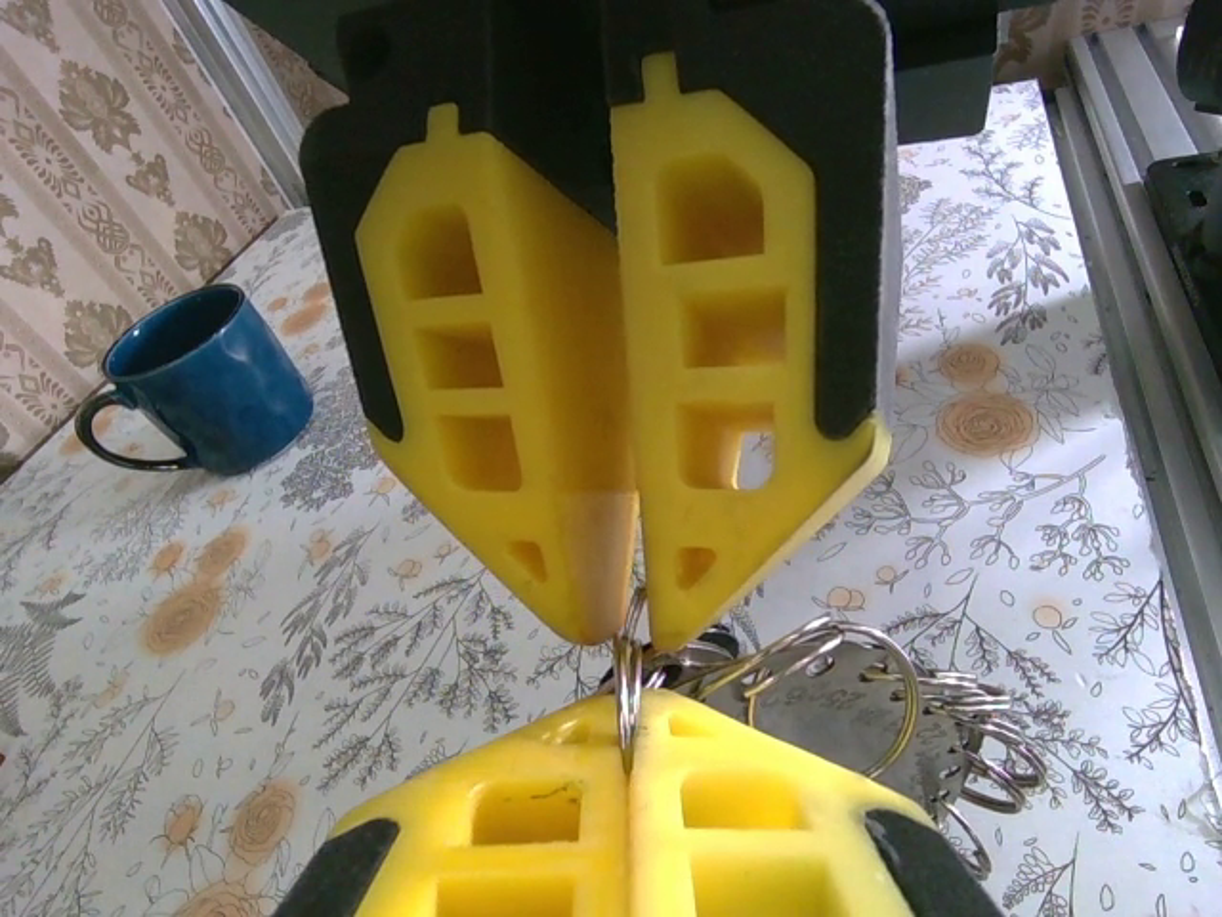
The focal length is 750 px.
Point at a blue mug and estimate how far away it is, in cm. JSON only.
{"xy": [201, 363], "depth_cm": 40.3}
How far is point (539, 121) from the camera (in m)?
0.086
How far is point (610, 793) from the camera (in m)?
0.068
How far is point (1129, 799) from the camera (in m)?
0.210
